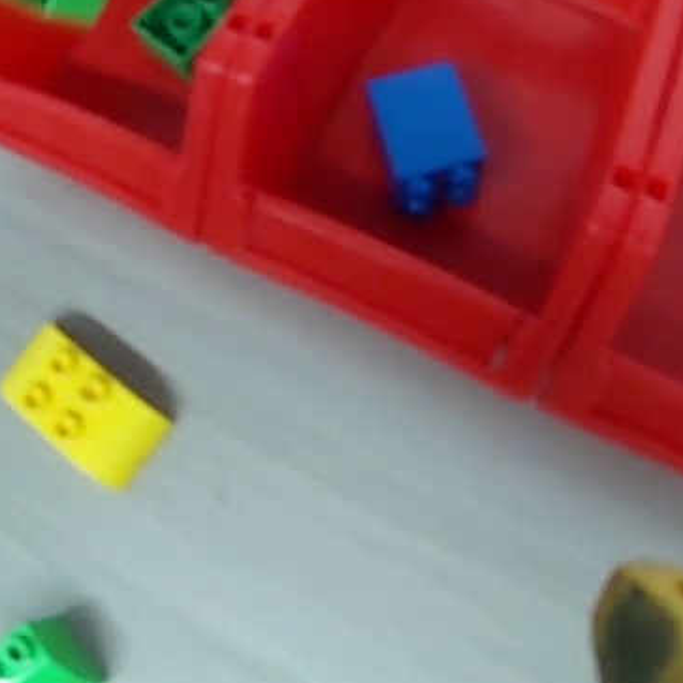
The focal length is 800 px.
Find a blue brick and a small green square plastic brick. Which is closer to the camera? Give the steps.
Blue brick: pixel (420, 108), depth ≈ 26.2 cm
Small green square plastic brick: pixel (40, 668), depth ≈ 22.3 cm
Depths: 22.3 < 26.2
Closer to the camera: small green square plastic brick
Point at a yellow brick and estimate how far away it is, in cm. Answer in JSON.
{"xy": [61, 390], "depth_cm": 26.8}
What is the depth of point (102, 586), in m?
0.259
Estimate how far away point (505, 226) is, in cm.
27.6
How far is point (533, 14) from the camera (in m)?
0.304
